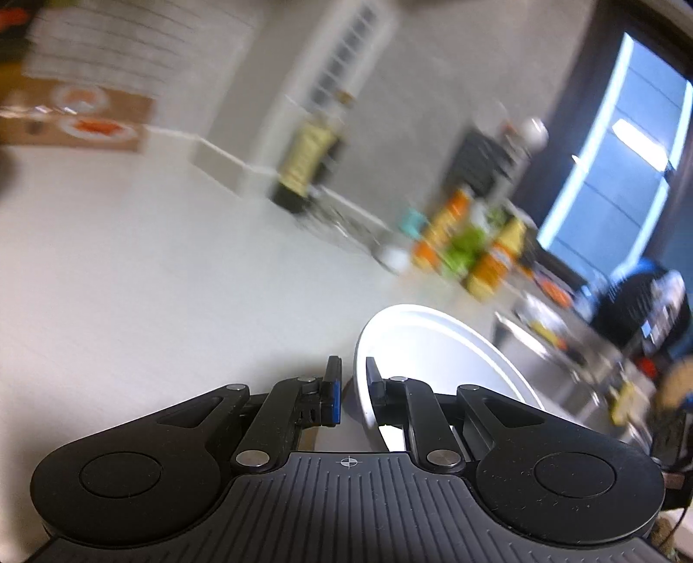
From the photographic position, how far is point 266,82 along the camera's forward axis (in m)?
0.528

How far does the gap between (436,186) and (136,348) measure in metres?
0.613

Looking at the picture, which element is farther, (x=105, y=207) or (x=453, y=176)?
(x=453, y=176)

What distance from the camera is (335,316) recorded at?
34.5 centimetres

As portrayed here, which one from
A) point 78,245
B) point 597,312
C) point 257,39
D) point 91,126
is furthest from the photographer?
point 597,312

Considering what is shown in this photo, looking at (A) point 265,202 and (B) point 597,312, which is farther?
(B) point 597,312

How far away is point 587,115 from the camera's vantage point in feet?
2.571

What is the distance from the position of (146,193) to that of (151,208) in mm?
53

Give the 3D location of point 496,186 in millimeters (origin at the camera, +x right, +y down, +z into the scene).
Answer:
(411, -277, 803)

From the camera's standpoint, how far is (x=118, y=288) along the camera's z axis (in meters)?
0.207

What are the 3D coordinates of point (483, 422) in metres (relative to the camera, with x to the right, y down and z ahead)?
(0.035, 0.035, 0.073)

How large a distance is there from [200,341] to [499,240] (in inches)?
28.28

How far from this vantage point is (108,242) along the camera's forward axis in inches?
9.66

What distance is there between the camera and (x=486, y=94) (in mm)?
534

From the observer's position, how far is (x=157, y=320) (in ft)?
0.674

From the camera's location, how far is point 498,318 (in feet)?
2.525

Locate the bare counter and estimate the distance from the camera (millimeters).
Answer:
(152, 269), 251 millimeters

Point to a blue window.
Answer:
[615,173]

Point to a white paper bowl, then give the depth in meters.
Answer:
[438, 360], 0.217 meters

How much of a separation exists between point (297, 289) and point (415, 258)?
0.438 meters
